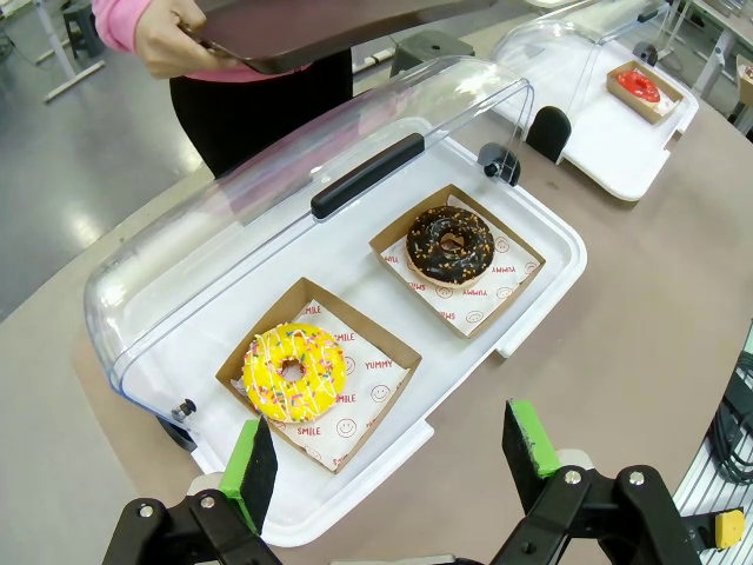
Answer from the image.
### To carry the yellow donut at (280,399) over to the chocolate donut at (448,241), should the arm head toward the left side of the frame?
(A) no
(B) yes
A

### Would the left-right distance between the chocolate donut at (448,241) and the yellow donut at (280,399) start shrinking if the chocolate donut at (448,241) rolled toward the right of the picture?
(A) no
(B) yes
A

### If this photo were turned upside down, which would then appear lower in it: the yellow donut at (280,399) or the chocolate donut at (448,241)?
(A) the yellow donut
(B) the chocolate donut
B

